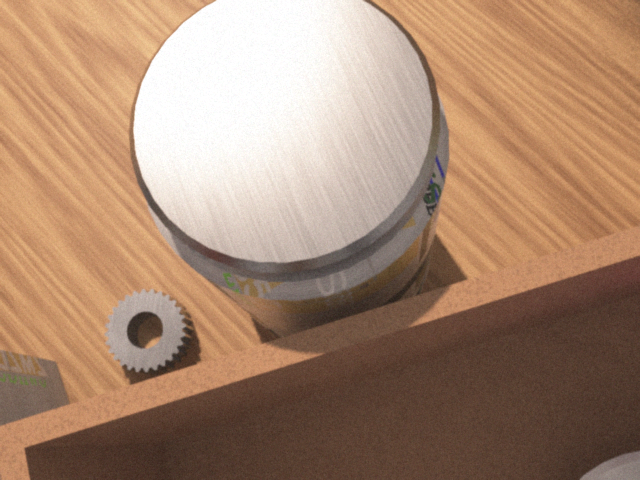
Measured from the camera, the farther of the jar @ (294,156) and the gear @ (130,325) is the gear.
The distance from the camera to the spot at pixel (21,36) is 35.9 cm.
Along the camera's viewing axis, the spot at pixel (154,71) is 18.7 cm out.
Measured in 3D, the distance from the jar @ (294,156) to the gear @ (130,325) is 15.8 cm.
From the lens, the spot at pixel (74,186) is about 33.7 cm away.
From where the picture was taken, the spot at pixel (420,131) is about 17.6 cm away.
